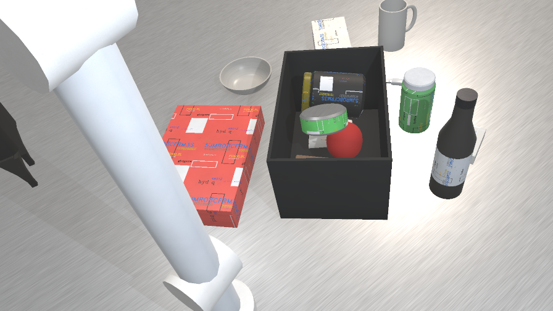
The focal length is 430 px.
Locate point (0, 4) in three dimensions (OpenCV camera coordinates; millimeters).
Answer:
(-163, -89, 256)

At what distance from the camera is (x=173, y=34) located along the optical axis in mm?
1337

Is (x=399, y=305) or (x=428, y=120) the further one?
(x=428, y=120)

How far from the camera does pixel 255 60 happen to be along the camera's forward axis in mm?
1125

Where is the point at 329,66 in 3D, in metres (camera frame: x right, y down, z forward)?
(0.111, -0.186, 0.915)

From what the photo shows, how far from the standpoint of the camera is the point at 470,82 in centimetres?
100.5

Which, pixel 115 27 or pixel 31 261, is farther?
pixel 31 261

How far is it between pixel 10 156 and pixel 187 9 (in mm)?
858

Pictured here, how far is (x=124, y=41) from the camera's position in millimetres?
1353

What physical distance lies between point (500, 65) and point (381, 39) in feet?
0.945

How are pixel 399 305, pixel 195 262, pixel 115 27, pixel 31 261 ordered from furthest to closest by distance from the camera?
pixel 31 261
pixel 399 305
pixel 195 262
pixel 115 27

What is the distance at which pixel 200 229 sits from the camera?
1.696 feet

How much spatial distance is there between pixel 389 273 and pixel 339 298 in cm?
9.7

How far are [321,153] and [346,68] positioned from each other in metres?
0.187

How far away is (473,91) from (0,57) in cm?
60.8

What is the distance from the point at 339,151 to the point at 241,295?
306 millimetres

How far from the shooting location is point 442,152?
73.3 centimetres

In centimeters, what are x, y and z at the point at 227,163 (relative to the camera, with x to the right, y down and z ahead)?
(-9.9, 1.7, 87.3)

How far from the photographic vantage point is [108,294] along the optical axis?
78.2 cm

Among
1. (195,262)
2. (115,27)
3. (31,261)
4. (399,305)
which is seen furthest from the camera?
(31,261)

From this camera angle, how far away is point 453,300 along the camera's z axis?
0.687 metres

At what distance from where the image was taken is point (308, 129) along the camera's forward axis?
2.519 ft

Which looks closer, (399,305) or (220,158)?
(399,305)
